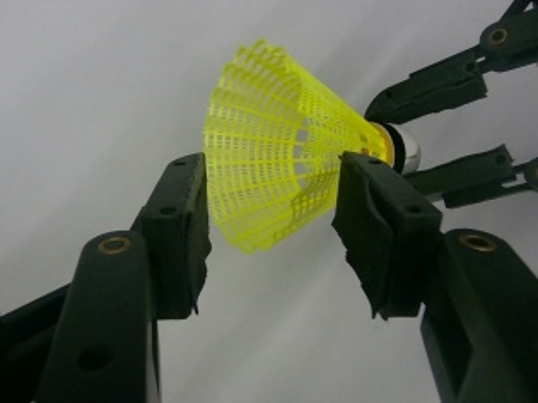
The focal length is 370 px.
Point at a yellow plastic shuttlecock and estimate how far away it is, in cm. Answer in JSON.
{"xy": [284, 125], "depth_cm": 12.7}
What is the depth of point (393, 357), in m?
0.20
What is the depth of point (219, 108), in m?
0.13
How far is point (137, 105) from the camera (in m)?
0.19
